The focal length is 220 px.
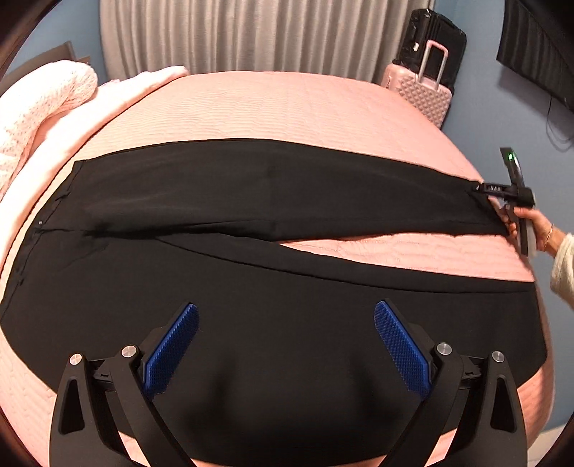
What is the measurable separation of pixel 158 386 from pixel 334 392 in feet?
0.408

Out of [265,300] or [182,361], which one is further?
[265,300]

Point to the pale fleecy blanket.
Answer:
(40, 104)

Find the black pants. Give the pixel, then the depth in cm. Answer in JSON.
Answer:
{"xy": [251, 201], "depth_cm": 23.4}

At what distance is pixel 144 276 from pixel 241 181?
153mm

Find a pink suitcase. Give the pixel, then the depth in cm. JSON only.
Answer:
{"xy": [420, 90], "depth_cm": 85.3}

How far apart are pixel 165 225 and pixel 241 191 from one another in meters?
0.093

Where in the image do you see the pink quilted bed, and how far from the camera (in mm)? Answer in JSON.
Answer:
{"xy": [305, 108], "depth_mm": 477}

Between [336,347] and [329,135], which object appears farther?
[329,135]

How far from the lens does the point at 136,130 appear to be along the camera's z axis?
1.271 ft

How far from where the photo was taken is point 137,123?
0.417 meters

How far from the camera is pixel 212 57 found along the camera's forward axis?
1.018 m

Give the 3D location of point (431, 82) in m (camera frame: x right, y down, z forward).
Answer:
(0.805, -0.890, 0.807)

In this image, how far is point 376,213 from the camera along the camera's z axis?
9.66 inches

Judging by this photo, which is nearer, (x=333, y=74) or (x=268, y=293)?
(x=268, y=293)

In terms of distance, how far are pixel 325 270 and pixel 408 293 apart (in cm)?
8.6

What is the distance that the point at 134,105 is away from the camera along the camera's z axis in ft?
1.733

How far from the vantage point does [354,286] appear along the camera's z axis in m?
0.189

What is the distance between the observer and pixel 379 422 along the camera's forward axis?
0.381 ft

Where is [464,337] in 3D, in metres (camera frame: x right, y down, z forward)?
(0.181, 0.099, 0.158)

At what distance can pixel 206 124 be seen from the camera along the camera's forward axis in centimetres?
39.4
